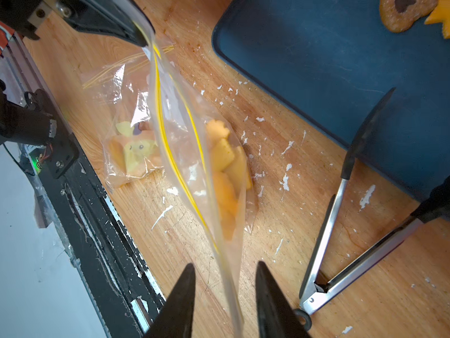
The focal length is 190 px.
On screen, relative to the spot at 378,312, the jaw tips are higher.
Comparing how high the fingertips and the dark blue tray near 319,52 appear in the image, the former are lower.
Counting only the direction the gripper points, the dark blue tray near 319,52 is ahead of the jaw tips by 0.218 m.
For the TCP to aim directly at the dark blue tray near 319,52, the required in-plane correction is 0.119 m right and 0.100 m up.
